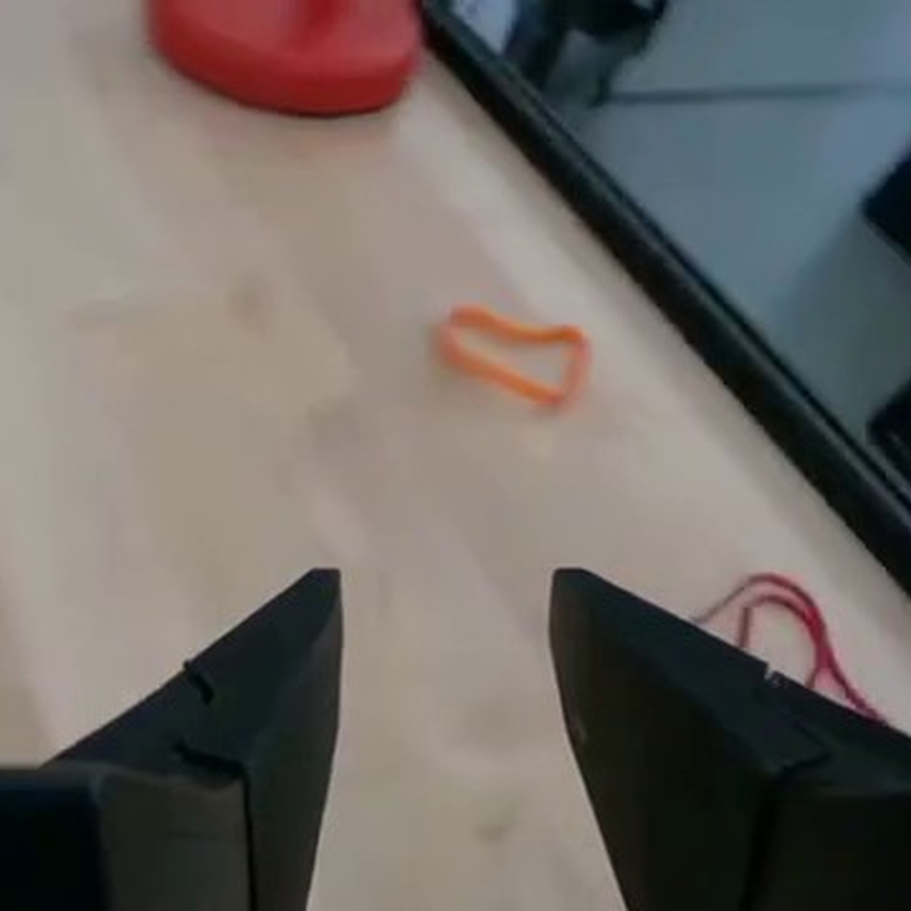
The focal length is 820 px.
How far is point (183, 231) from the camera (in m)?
0.334
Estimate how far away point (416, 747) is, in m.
0.229
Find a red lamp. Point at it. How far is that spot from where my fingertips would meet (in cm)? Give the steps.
Where the fingertips would meet: at (443, 599), depth ≈ 10.9 cm
Red lamp: at (294, 54), depth ≈ 39.2 cm
Forward = object depth - fingertip depth = 39.2 - 10.9 = 28.3 cm
Right of the fingertips ≈ -4.4 cm
Down from the fingertips ≈ -21.3 cm
Straight-line distance = sqrt(forward^2 + right^2 + down^2) = sqrt(28.3^2 + (-4.4)^2 + (-21.3)^2) = 35.7 cm
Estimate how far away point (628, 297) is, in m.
0.380
